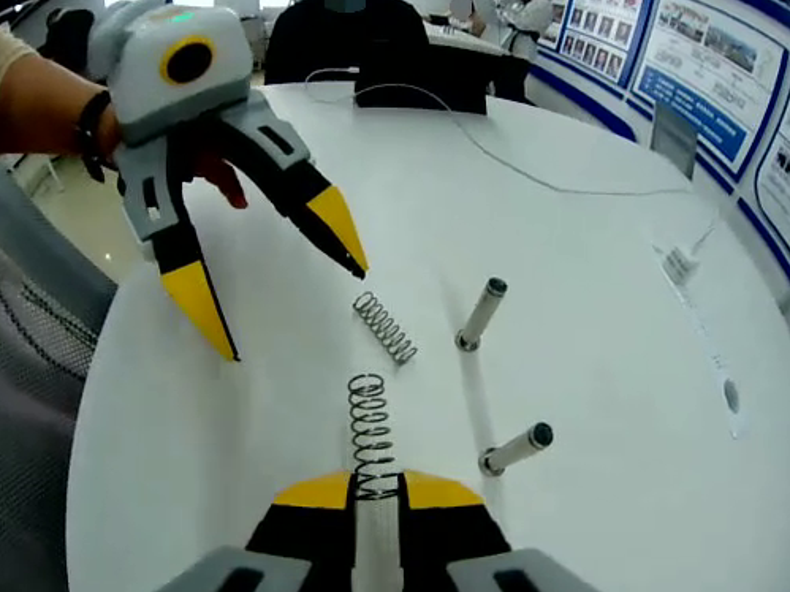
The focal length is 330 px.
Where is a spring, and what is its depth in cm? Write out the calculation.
Position in the image: (366, 304)
Endpoints: (360, 296), (409, 359)
Size in pixels = sqrt((409 - 360)^2 + (359 - 296)^2) = 80 px
Real size ≈ 5.2 cm
Distance = focal length * real size / size in pixels = 330 * 5.2 / 80 = 21.4 cm
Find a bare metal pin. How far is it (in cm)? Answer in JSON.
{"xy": [469, 336], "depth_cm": 20.2}
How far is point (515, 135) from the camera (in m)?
0.450
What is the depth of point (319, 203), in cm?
15.6
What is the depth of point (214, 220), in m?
0.266
